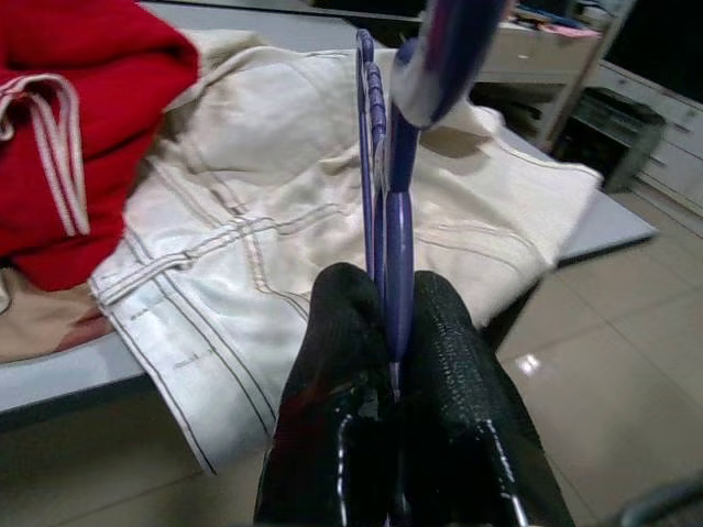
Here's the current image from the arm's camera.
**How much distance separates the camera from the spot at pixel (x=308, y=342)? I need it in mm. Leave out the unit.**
72

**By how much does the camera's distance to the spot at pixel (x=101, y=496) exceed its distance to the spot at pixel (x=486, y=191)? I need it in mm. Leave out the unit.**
413

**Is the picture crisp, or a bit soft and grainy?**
A bit soft and grainy

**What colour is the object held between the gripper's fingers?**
The held object is purple.

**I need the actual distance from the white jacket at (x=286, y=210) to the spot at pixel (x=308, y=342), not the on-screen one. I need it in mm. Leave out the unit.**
234

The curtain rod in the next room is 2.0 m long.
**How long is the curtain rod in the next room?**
2.0 m

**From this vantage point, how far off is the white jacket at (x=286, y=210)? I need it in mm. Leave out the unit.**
298

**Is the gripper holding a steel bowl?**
No, there is no steel bowl in the gripper.

